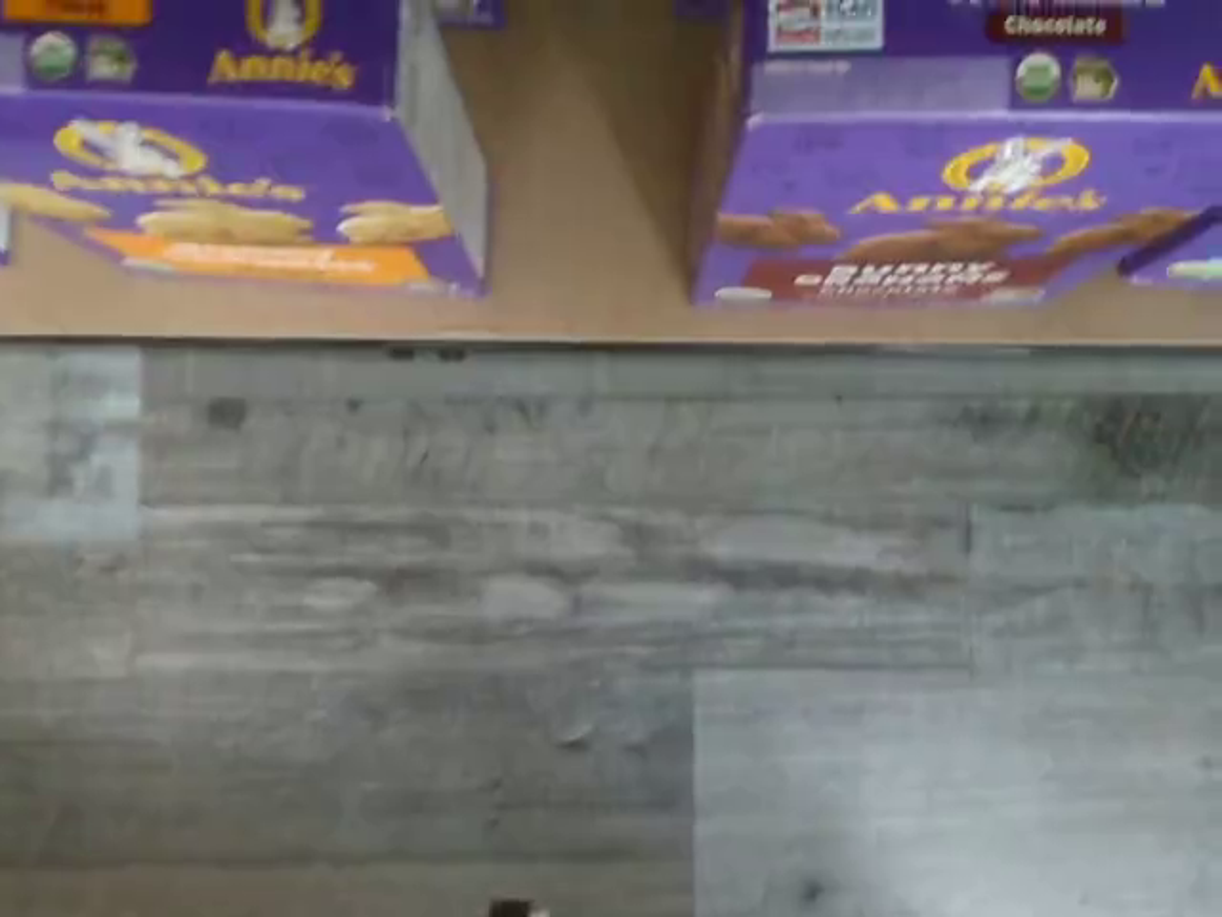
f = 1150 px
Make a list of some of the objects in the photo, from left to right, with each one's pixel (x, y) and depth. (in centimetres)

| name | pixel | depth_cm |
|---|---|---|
| purple cracker box | [335, 142] | 27.6 |
| purple cracker box | [858, 151] | 27.6 |

